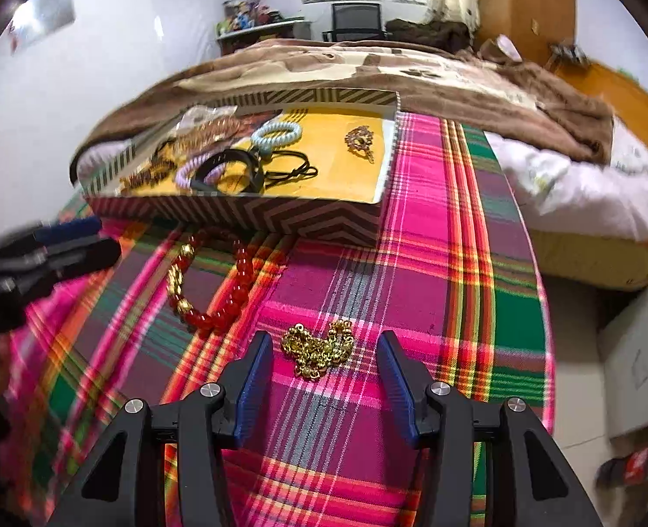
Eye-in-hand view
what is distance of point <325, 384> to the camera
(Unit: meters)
The depth is 0.115 metres.

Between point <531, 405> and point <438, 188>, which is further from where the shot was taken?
I think point <438, 188>.

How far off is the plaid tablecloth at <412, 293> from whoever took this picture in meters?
Its depth is about 0.142 metres.

